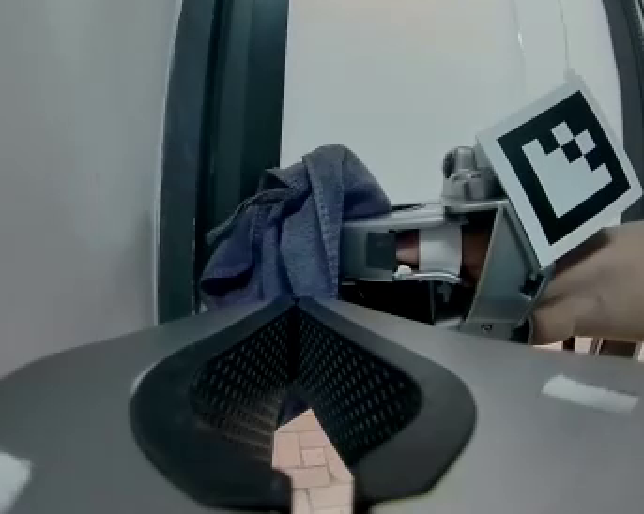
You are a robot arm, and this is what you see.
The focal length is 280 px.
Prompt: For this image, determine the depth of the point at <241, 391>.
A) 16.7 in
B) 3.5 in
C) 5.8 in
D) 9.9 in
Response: B

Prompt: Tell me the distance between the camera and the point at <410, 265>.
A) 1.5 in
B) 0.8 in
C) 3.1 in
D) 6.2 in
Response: D

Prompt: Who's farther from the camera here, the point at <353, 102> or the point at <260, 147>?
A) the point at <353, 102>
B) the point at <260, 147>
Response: A

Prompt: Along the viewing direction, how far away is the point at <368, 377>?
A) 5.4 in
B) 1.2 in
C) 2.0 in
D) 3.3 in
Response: D

